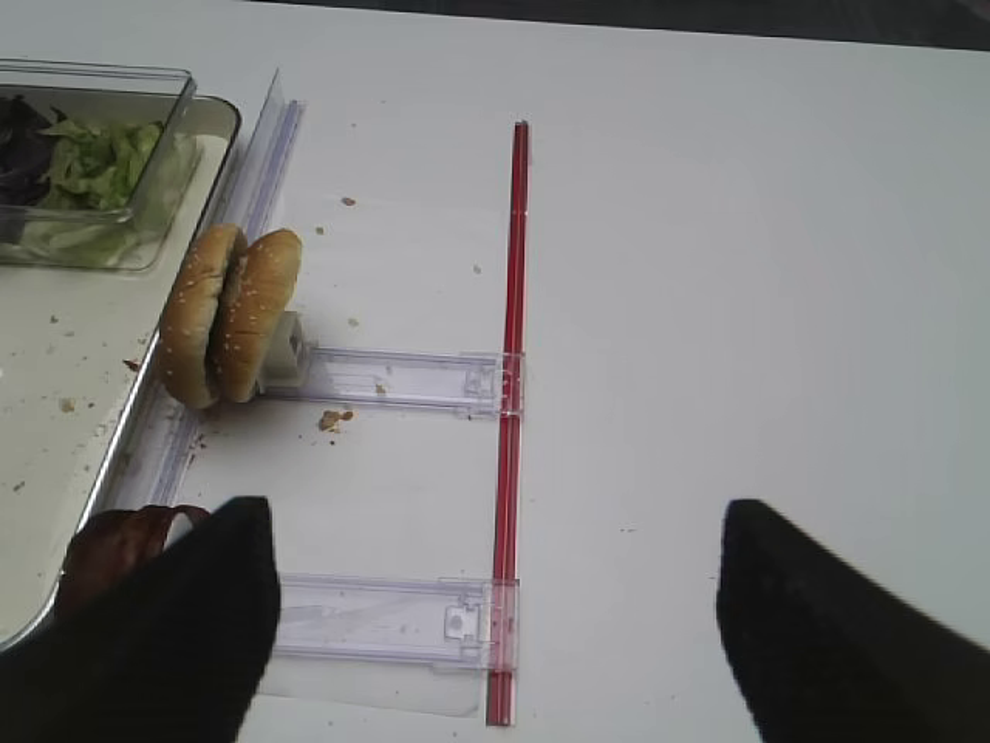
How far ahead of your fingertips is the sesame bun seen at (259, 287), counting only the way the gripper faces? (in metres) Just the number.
0.228
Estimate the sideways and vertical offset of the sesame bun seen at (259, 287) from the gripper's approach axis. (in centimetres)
10.6 left, 2.5 down
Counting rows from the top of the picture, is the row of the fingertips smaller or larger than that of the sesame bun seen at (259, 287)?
larger
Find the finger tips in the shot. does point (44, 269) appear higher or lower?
higher
